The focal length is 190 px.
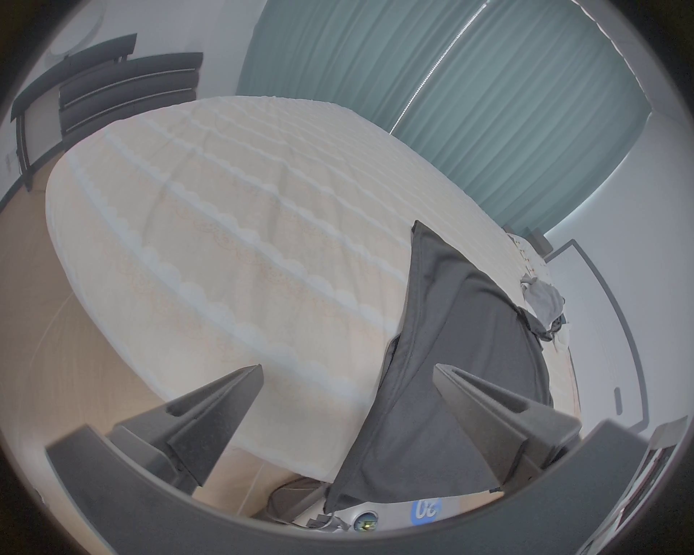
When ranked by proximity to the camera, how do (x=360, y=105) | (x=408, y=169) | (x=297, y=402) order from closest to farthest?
(x=297, y=402) → (x=408, y=169) → (x=360, y=105)

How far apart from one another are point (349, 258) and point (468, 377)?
6.81 inches

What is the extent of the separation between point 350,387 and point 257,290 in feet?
0.375

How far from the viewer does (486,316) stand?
12.09 inches

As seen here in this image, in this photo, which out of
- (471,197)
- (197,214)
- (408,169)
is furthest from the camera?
(471,197)

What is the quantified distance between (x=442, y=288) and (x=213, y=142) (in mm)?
433

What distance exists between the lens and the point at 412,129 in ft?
3.972

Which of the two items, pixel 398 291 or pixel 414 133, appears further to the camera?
pixel 414 133

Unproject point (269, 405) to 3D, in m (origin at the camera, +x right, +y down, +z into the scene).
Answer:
(-0.055, 0.091, 0.112)

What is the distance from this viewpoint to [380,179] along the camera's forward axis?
0.412 metres

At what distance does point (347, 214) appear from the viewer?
26.7cm

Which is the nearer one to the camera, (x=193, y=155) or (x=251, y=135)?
(x=193, y=155)

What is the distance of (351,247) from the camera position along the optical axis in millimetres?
233

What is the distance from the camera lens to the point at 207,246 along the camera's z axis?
0.144 m

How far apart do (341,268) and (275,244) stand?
0.247 feet

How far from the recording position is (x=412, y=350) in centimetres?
18.0

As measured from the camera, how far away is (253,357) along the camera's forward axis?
123mm

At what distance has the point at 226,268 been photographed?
14.5 centimetres

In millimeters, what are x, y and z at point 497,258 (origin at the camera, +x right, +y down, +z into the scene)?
(586, -76, 600)

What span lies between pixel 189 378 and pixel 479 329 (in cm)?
38.2

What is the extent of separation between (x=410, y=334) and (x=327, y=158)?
1.193 ft

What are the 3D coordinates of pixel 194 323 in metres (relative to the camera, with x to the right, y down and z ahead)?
(-0.113, 0.034, 0.113)

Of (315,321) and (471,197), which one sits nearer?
(315,321)
